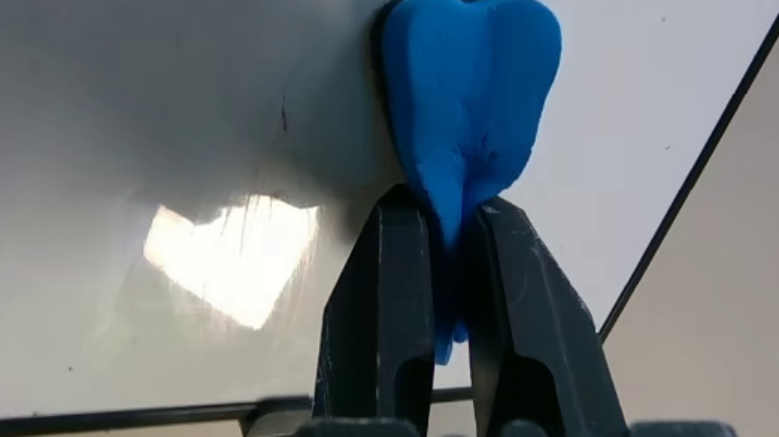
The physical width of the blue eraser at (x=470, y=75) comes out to 3 centimeters.
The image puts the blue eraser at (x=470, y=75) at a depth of 11 centimeters.
